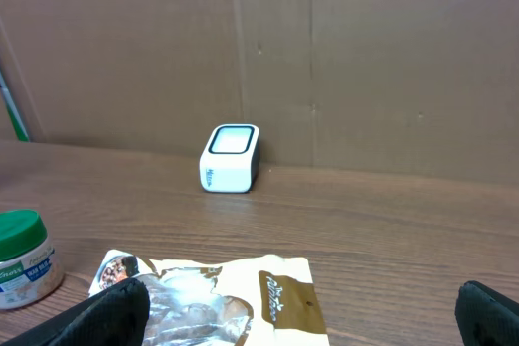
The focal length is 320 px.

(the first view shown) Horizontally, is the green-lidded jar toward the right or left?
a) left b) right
a) left
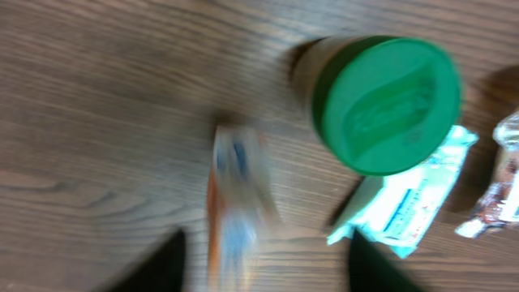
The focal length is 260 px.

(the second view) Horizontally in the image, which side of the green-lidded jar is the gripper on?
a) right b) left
b) left
